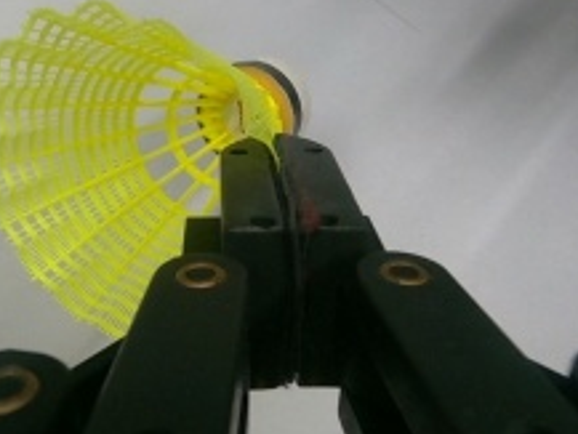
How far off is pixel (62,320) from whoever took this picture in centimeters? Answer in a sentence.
It's roughly 16.5cm from the lens.
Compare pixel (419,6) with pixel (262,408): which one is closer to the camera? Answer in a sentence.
Pixel (262,408) is nearer.
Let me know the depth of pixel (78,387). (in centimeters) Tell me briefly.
Estimated at 6.4cm.
